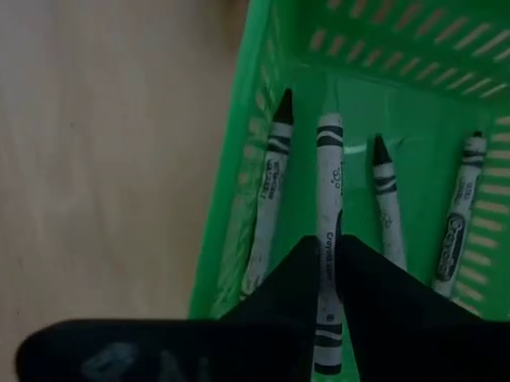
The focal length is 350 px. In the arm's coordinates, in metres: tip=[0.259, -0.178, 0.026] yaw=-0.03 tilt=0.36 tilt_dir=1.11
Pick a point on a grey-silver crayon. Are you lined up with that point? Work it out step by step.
Grey-silver crayon: at (328, 191)
Where the gripper would land: (314, 240)
Error right in the image ≈ -0.002 m
Error up in the image ≈ 0.020 m
Image right, in the arm's axes = (cos(yaw), sin(yaw)) = (cos(-0.03), sin(-0.03)) = (1.000, -0.030)
Image up, in the arm's axes = (-sin(yaw), cos(yaw)) = (0.030, 1.000)
Move = error right · image right + error up · image up = -0.002 · (1.000, -0.030) + 0.020 · (0.030, 1.000) = (-0.001, 0.020) m
Target = tip + move = (0.259, -0.178) + (-0.001, 0.020) = (0.258, -0.158) m
Length of the move = √((-0.001)² + 0.020²) = 0.02002 m
Lined up (within 0.02 m)? 0.02002 ≥ 0.02, so no
